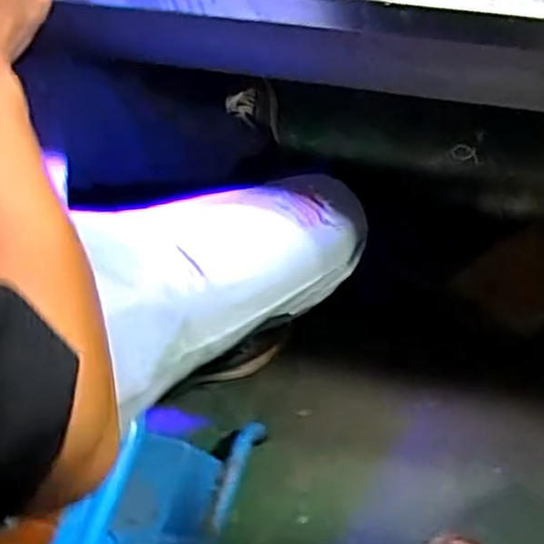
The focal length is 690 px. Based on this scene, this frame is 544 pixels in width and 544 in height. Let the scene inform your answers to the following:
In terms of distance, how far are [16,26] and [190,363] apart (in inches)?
13.83

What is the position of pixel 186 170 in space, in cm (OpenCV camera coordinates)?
(-13.6, -16.9, 115.0)

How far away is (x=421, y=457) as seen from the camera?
1.116 metres

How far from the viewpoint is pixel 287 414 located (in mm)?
1178

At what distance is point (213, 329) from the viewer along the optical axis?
2.296 ft

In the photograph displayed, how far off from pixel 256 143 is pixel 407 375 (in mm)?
492

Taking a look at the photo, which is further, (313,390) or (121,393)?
(313,390)

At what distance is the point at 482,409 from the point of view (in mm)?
1140

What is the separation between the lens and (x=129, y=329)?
0.630 meters

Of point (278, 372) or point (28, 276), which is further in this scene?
point (278, 372)

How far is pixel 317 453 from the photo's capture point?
114.7 cm

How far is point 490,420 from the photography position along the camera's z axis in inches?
44.45

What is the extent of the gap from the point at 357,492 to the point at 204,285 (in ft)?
1.918

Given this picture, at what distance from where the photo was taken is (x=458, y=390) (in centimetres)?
116.0

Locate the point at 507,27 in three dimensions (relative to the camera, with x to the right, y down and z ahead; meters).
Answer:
(0.184, -0.191, 0.498)

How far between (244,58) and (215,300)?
1.153 ft

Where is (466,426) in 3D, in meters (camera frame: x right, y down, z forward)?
(0.321, 0.250, 1.129)

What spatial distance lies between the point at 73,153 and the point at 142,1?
1.418ft

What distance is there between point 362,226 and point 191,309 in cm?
27.4

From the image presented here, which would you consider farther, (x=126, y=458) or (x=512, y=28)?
(x=126, y=458)

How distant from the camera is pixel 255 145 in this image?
4.102 ft

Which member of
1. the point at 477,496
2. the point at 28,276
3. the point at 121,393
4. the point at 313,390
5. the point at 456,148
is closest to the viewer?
the point at 28,276

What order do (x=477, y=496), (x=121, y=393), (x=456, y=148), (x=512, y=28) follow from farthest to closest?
(x=456, y=148) → (x=477, y=496) → (x=121, y=393) → (x=512, y=28)
